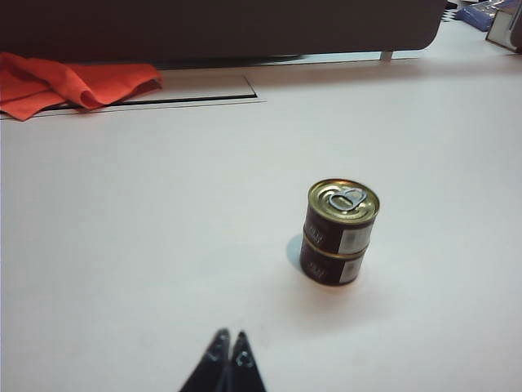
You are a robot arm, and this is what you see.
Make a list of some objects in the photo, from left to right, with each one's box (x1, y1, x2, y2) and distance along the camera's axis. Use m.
red cloth: [0, 52, 161, 121], 0.547 m
small tin can: [300, 234, 365, 286], 0.296 m
small tin can: [303, 179, 379, 255], 0.267 m

